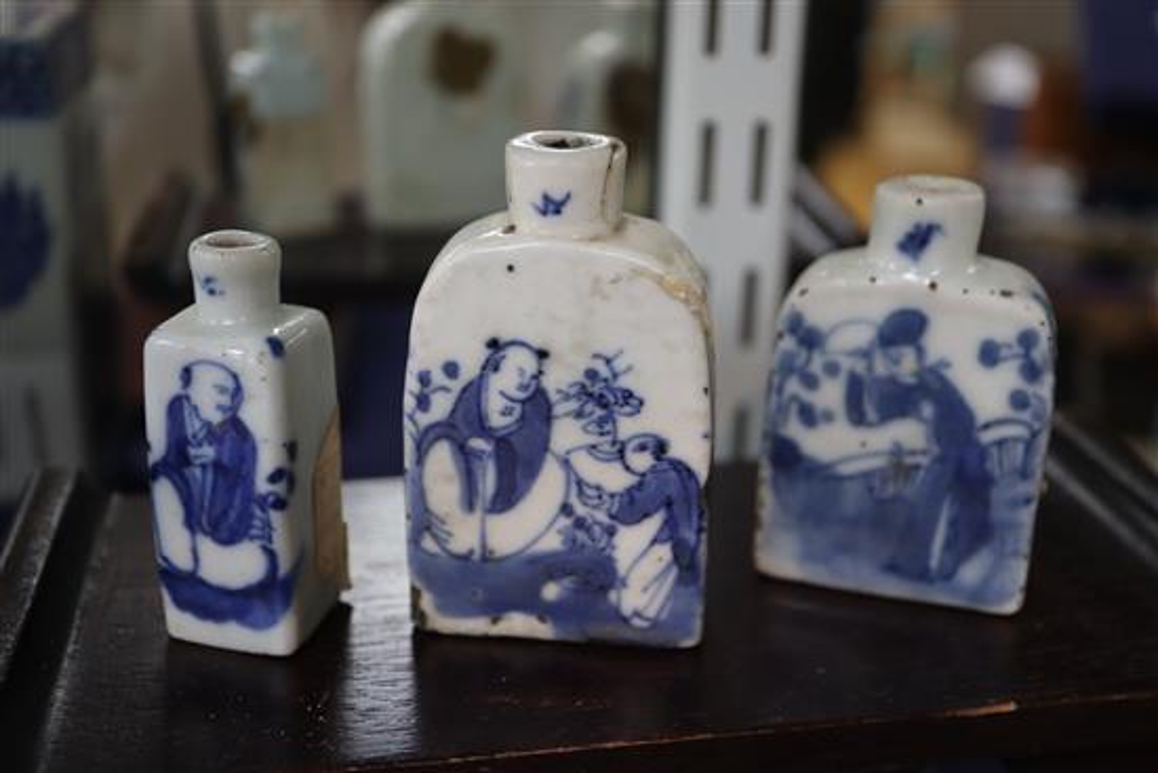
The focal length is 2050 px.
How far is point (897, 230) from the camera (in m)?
0.310
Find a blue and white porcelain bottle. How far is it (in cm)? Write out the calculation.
Position in the image: (561, 413)
Edges: (556, 637), (561, 131)
Size in pixels = √((561 - 556)² + (637 - 131)²) = 506 px
True size ≈ 7.4 cm
Depth = focal length · true size / size in pixels = 2050 · 7.4 / 506 = 30.0 cm
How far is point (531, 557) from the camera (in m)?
0.311
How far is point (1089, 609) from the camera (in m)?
0.325
